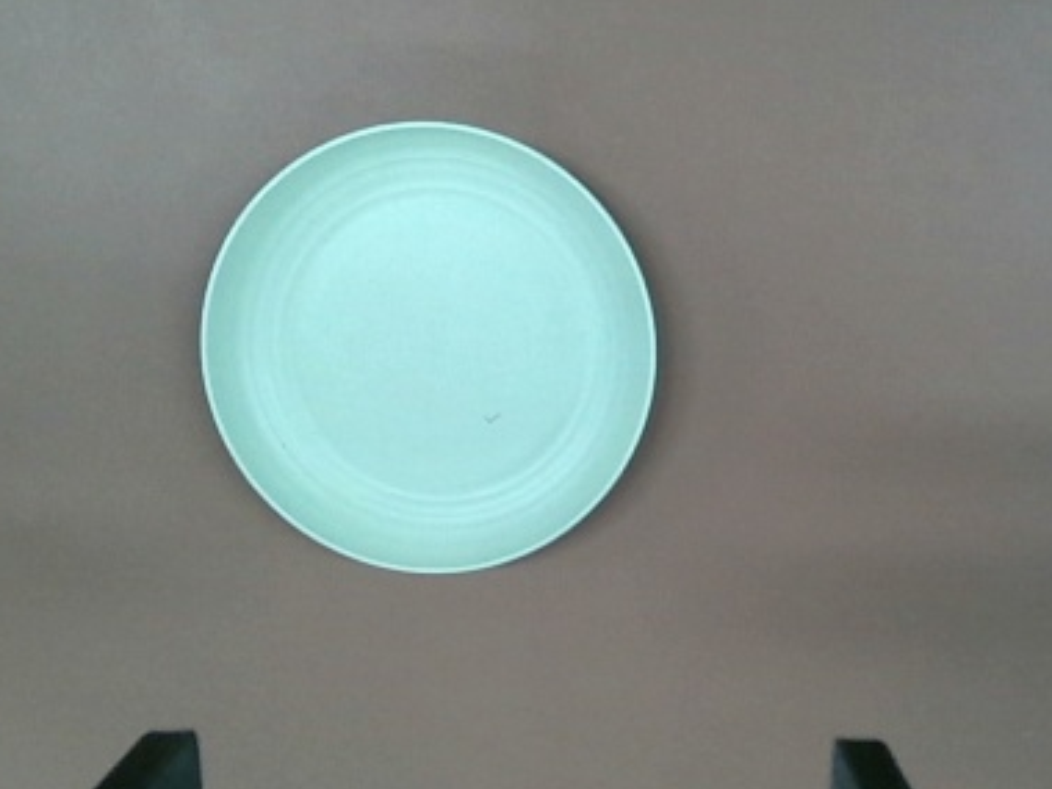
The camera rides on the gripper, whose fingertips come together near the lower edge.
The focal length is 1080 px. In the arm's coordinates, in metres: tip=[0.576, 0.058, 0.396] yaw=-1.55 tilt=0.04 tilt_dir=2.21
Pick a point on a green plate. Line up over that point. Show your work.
Green plate: pixel (433, 350)
Spot straight below the gripper: (591, 387)
Offset right in the image ≈ -0.081 m
Offset up in the image ≈ 0.018 m
Image right, in the arm's axes = (cos(yaw), sin(yaw)) = (cos(-1.55), sin(-1.55)) = (0.021, -1.000)
Image up, in the arm's axes = (-sin(yaw), cos(yaw)) = (1.000, 0.021)
Move = offset right * image right + offset up * image up = -0.081 * (0.021, -1.000) + 0.018 * (1.000, 0.021) = (0.016, 0.081) m
Target = tip + move = (0.576, 0.058) + (0.016, 0.081) = (0.592, 0.139) m
Length of the move = sqrt(0.016^2 + 0.081^2) = 0.083 m
Lined up already (within 0.02 m)? 0.083 >= 0.02, so no
